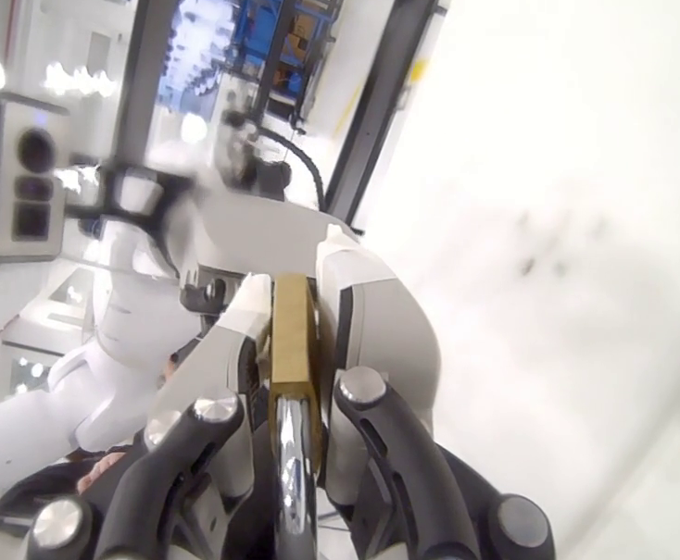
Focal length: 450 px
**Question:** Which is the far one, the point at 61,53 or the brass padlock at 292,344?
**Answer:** the point at 61,53

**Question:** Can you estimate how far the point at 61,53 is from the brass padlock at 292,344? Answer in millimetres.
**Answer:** ~6113 millimetres

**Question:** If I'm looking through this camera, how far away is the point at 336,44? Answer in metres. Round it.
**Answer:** ~4.26 metres

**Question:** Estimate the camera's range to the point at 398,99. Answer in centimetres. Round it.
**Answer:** ~138 centimetres

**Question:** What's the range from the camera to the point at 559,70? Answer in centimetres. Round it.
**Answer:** ~29 centimetres

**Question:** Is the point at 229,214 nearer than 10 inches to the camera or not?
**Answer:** yes

